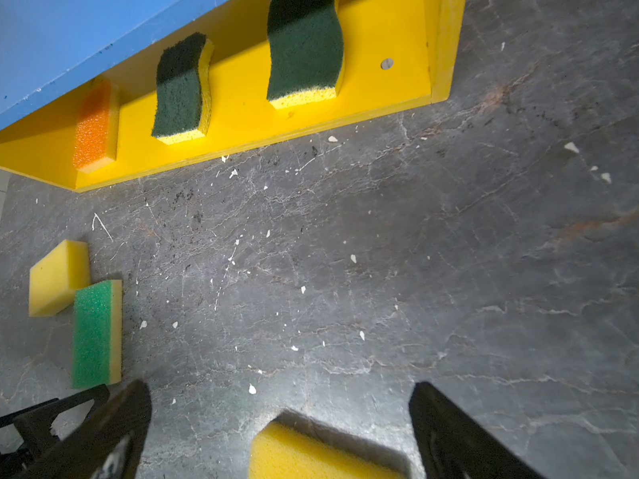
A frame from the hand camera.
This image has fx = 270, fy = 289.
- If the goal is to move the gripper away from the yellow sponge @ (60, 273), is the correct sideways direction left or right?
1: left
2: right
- 2
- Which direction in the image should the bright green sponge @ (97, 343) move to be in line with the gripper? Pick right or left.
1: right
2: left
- 1
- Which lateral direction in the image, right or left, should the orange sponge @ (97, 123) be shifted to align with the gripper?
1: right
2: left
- 1
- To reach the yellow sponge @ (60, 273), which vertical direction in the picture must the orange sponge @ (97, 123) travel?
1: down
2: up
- 1
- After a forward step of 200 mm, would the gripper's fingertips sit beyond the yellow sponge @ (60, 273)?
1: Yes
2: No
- 2
